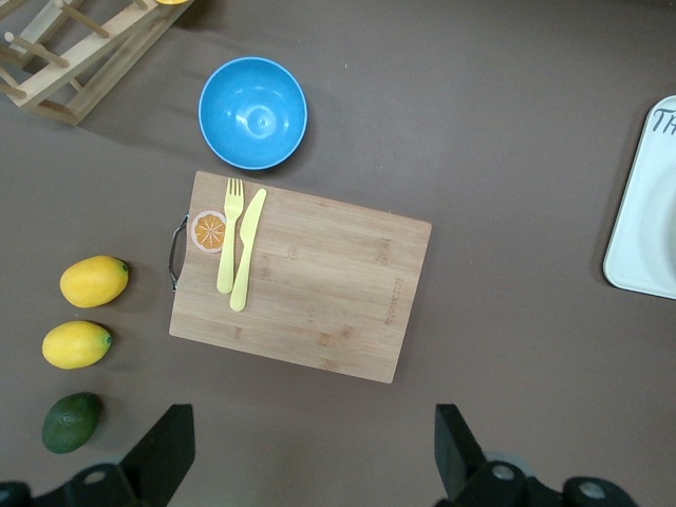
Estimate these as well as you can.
Query: the yellow knife seen at (249, 224) less than 30 cm from the end effector fingertips
Result: No.
Query: gripper to the cutting board seen at (336, 266) move?? left right up down fwd back
Measure in centimetres. Reply in plain English.
Result: 0.3 cm to the right, 1.5 cm up and 40.4 cm forward in the hand's frame.
